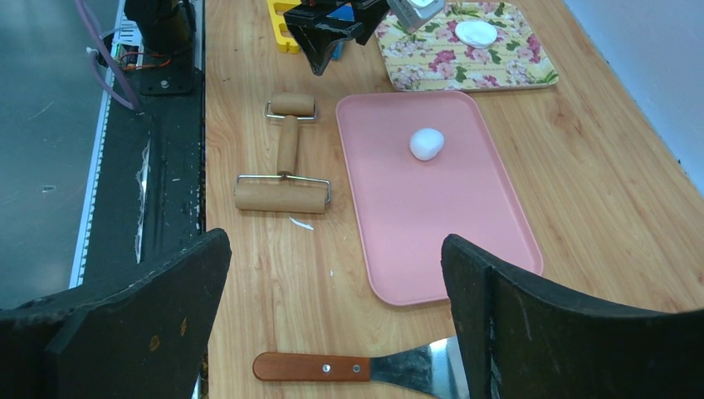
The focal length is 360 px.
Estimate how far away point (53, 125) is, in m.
0.456
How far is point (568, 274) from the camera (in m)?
0.443
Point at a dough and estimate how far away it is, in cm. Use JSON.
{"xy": [426, 139], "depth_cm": 47.2}
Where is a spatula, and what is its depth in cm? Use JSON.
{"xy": [423, 369], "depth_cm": 37.0}
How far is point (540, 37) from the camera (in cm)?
66.4
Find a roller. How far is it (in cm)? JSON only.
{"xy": [277, 194], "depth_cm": 43.2}
